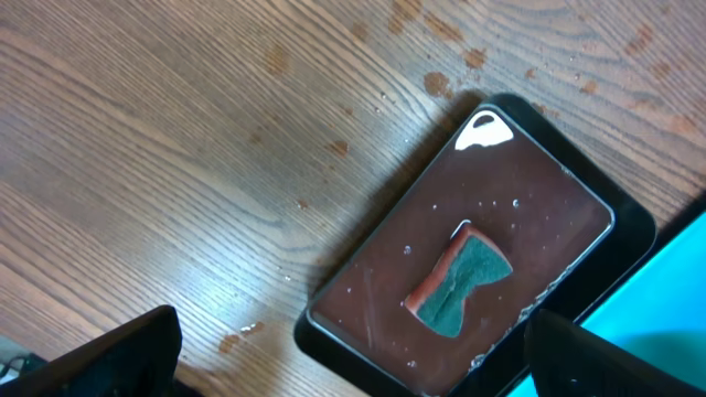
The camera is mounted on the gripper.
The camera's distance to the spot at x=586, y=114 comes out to 0.302 metres.
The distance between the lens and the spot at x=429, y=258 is 0.328 metres.
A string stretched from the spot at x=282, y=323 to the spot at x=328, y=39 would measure 0.260 metres.
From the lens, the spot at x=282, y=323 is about 0.346 metres away.
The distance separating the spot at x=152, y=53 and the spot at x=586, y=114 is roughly 0.364 metres.
